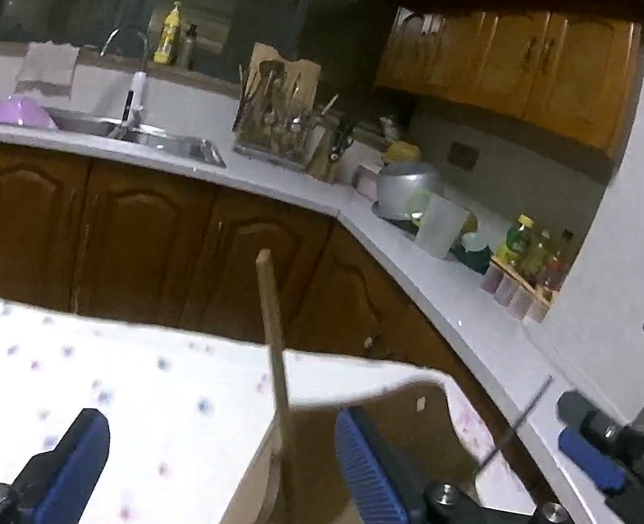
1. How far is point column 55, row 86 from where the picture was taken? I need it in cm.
Around 121.1 cm
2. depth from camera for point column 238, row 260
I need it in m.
Around 1.198 m
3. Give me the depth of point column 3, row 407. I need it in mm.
Around 245 mm
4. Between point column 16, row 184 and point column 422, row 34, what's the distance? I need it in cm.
Around 152.9 cm
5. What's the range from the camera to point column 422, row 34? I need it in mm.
Around 1441 mm
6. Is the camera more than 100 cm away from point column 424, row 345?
Nope
